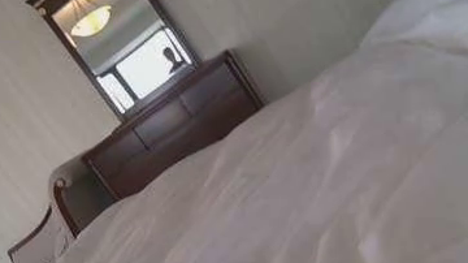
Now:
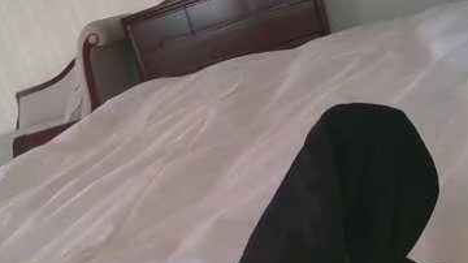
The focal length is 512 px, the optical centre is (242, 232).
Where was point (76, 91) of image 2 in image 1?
[59, 232]
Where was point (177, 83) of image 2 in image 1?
[133, 201]
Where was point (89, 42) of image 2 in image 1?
[57, 186]
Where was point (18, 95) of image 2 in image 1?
[10, 252]
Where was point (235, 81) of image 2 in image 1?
[174, 185]
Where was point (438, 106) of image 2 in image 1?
[308, 162]
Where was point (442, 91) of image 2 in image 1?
[311, 149]
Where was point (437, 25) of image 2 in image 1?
[321, 87]
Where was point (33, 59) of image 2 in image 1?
[14, 216]
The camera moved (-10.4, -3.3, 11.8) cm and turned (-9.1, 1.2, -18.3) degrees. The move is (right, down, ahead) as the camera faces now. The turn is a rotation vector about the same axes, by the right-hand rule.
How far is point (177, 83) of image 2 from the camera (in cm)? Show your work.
In image 1: (133, 201)
Lens distortion: small
Without the rotation = (133, 201) rotated by (9.1, -1.2, 18.3) degrees = (148, 83)
Disparity in x = 148 - 177 = -29 px
Pixels from centre = 148 - 242 = -94 px
Depth = (focal length * move right - pixels from centre * move ahead) / disparity = (512 * (-10.4) - (-94) * 11.8) / (-29) = (-5324.8 - (-1109.2)) / (-29) = -4215.6 / (-29) = 145.4 cm
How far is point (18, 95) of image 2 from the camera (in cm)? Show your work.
In image 1: (10, 252)
Lens distortion: small
Without the rotation = (10, 252) rotated by (9.1, -1.2, 18.3) degrees = (12, 93)
Disparity in x = 12 - 18 = -6 px, too small to triangulate
Depth by eye ~ 377.6 cm
